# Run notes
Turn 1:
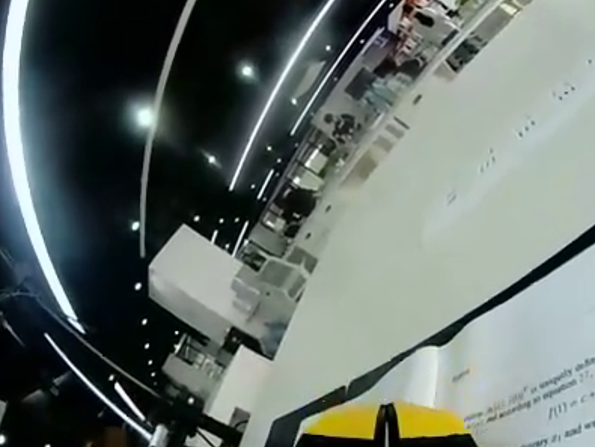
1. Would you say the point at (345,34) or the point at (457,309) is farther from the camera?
The point at (345,34).
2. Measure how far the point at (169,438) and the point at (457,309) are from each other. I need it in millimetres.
Approx. 490mm.
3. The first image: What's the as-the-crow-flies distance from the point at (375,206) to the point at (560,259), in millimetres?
Approx. 421mm.
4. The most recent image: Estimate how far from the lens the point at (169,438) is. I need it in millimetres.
Approx. 396mm.
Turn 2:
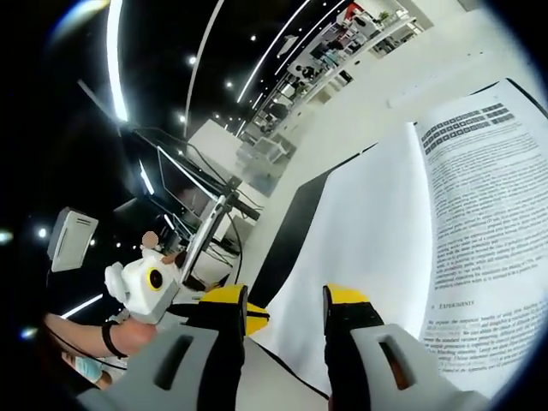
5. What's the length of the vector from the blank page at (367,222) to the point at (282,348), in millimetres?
Approx. 166mm.
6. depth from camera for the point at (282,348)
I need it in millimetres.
Approx. 157mm.
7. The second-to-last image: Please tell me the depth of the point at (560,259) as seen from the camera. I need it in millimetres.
Approx. 85mm.
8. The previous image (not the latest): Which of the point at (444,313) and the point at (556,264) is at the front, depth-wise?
The point at (556,264).
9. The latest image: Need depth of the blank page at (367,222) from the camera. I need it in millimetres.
Approx. 175mm.
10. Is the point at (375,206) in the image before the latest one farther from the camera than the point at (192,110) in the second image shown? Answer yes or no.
No.
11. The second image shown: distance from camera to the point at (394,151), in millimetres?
Approx. 189mm.
